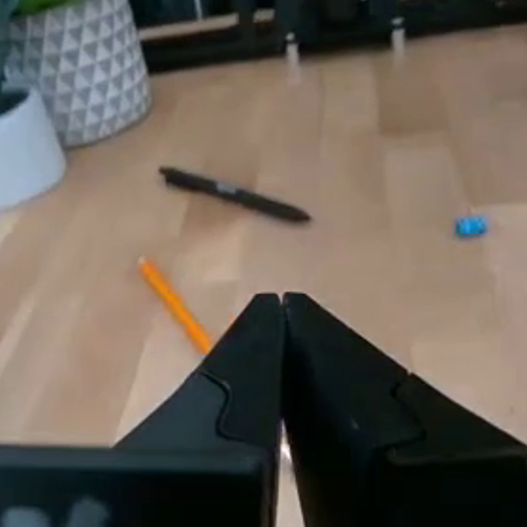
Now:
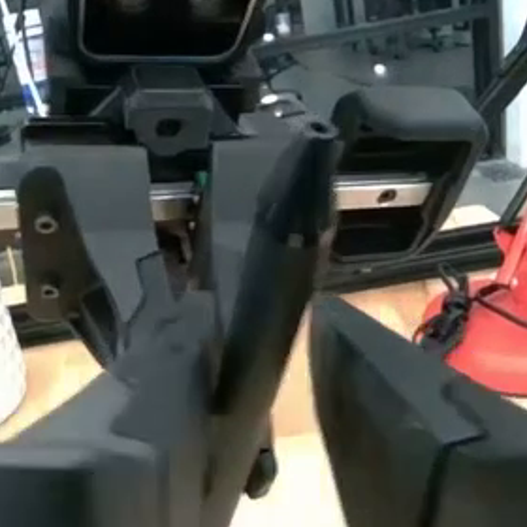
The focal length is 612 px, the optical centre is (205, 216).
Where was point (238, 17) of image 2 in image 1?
moved
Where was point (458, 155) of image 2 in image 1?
moved
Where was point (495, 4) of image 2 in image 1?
out of view
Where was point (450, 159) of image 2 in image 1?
moved
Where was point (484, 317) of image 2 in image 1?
out of view
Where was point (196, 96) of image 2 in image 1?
out of view
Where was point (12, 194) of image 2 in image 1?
out of view
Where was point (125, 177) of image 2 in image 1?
out of view
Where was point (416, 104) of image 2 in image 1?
out of view
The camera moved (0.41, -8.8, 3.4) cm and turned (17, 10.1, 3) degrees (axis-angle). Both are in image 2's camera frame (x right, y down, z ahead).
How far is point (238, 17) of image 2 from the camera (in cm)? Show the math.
In image 1: it moved, so can't triangulate
Depth ≈ 17.0 cm
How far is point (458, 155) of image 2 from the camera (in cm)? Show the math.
In image 1: it moved, so can't triangulate
Depth ≈ 19.2 cm
